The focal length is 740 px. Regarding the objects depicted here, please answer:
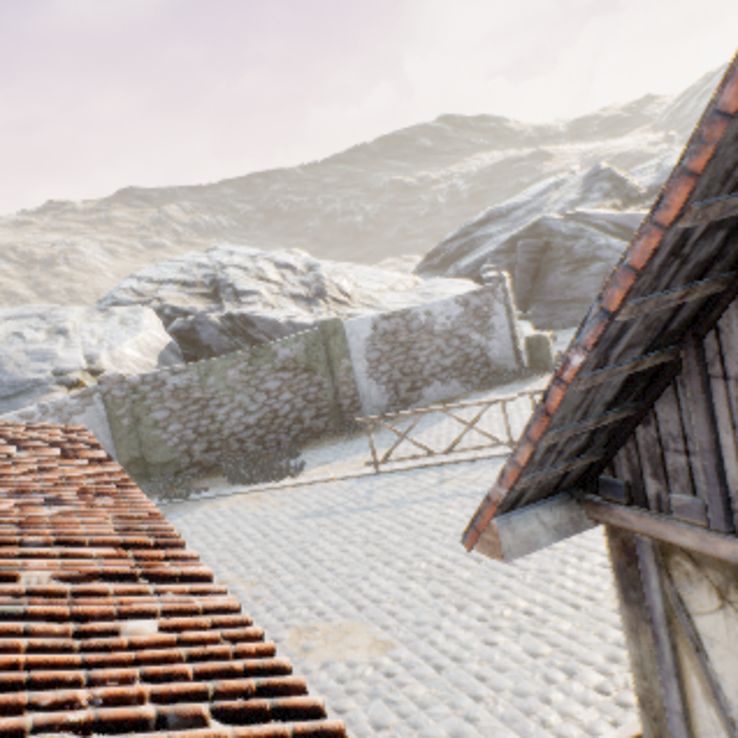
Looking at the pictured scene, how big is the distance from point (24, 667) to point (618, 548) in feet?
11.4

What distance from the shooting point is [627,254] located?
2952 mm

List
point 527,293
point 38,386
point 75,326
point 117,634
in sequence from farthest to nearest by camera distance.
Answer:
point 527,293, point 75,326, point 38,386, point 117,634

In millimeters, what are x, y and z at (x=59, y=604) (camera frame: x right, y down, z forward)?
(-1595, 1204, 3651)

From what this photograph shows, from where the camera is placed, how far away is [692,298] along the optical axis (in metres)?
3.28

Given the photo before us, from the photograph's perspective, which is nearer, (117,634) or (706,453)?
(117,634)

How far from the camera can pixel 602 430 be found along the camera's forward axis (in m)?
4.04

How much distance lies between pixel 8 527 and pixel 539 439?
3501 millimetres

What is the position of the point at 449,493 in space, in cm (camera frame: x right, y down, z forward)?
(142, 235, 1457)

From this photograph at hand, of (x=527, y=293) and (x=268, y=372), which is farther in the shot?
(x=527, y=293)

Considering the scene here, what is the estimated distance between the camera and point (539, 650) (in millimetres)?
8796

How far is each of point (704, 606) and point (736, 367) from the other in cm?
159

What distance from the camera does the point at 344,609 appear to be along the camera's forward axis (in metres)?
10.6

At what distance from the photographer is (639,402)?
3.95 metres

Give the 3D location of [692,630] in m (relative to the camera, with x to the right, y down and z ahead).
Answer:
(1.76, 1.44, 4.46)

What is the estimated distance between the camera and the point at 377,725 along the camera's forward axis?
7.90 metres

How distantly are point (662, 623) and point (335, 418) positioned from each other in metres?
16.9

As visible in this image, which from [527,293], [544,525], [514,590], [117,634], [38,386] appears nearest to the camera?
[117,634]

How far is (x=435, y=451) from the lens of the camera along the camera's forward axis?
16543 millimetres

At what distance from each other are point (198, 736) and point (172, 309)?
82.3ft

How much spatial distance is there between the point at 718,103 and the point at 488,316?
69.8 ft

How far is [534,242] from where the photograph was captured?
109ft

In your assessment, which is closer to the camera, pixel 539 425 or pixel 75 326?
pixel 539 425
